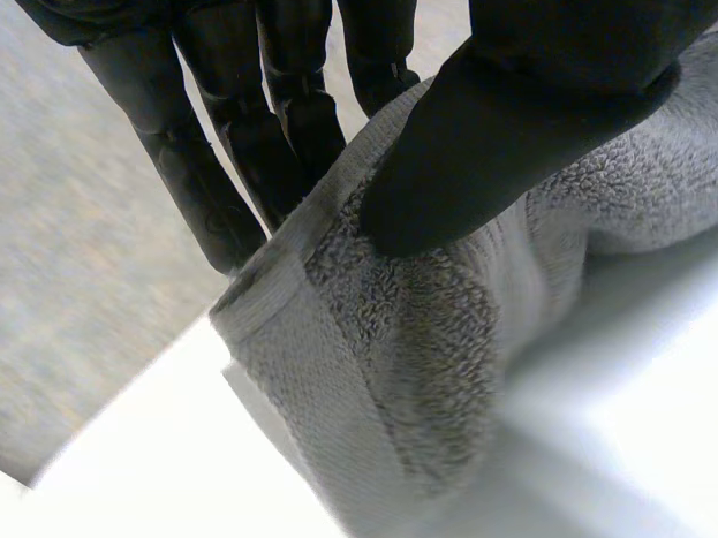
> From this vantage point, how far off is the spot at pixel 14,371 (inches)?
21.6 inches
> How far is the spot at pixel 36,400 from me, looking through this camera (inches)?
22.1 inches
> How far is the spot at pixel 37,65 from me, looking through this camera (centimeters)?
52.5 centimeters
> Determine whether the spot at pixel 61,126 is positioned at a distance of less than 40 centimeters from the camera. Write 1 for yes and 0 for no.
0
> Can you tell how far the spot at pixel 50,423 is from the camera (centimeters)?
57.1 centimeters
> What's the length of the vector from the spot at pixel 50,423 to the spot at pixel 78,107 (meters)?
0.399 meters
